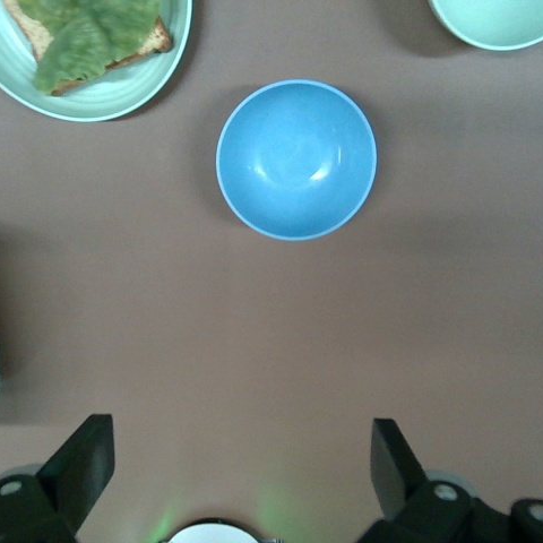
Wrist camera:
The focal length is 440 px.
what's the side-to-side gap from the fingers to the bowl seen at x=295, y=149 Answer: Right by 3.4 centimetres.
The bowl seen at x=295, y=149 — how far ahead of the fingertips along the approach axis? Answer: About 26.3 centimetres.
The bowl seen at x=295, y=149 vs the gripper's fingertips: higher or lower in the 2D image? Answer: Higher.
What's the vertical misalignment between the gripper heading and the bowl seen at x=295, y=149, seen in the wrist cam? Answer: Up by 15.9 centimetres.
